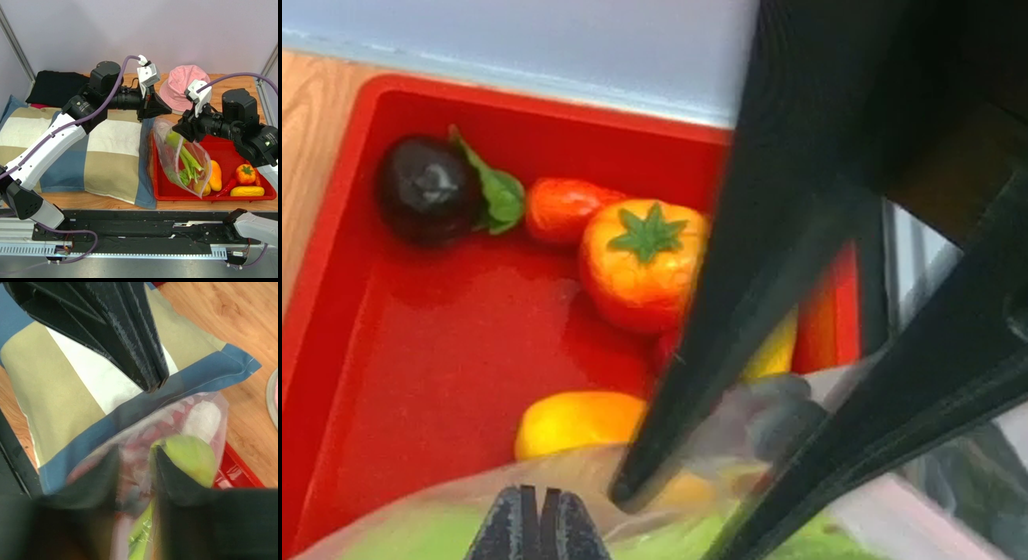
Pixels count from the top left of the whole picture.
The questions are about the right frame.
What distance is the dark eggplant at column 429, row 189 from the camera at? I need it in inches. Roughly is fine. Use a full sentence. The camera sees the dark eggplant at column 429, row 189 at a depth of 23 in.
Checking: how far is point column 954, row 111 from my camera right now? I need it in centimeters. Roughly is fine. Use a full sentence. The estimated depth of point column 954, row 111 from the camera is 17 cm.
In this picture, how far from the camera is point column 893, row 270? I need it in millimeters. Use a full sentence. The camera sees point column 893, row 270 at a depth of 700 mm.
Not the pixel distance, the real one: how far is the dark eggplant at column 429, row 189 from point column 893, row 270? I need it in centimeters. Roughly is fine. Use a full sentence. The 3D distance between the dark eggplant at column 429, row 189 and point column 893, row 270 comes to 31 cm.
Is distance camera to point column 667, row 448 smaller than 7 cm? No
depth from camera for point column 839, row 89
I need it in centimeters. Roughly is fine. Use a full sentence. The distance between the lens and point column 839, row 89 is 14 cm.
